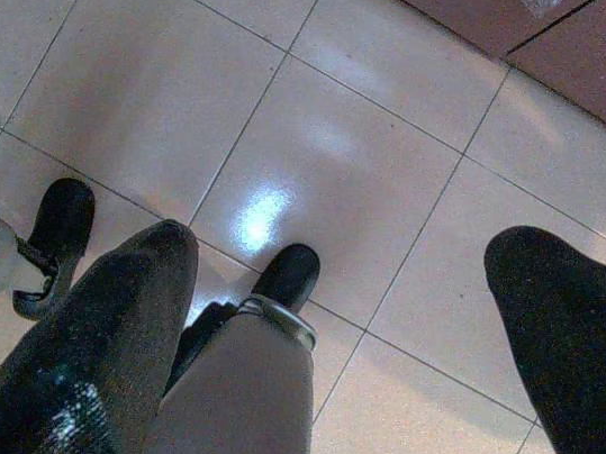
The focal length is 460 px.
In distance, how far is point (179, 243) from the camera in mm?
94

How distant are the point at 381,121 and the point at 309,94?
111 millimetres

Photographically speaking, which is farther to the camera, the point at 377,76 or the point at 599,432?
the point at 377,76

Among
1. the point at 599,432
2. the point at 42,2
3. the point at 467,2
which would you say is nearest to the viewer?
the point at 599,432

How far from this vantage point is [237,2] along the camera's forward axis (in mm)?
628

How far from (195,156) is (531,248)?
597 millimetres

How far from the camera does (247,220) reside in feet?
2.132

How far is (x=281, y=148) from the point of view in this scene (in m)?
0.638

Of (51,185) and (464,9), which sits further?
(51,185)

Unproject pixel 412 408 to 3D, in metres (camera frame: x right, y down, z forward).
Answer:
(0.163, 0.270, 0.674)

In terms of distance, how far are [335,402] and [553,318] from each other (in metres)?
0.642

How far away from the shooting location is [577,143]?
66.4 centimetres

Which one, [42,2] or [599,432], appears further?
[42,2]

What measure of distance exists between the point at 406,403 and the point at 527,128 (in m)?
0.446

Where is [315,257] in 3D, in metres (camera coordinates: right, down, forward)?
(0.019, 0.044, 0.659)

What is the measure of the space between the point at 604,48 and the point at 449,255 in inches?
12.60

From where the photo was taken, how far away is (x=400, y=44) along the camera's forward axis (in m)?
0.642

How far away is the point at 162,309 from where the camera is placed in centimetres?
8.0

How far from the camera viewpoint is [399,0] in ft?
2.063

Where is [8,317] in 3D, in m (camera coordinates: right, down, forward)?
(-0.424, 0.130, 0.646)

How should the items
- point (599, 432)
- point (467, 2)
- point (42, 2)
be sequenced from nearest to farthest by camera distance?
point (599, 432)
point (467, 2)
point (42, 2)

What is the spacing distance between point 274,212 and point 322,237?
77mm

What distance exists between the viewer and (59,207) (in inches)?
24.49
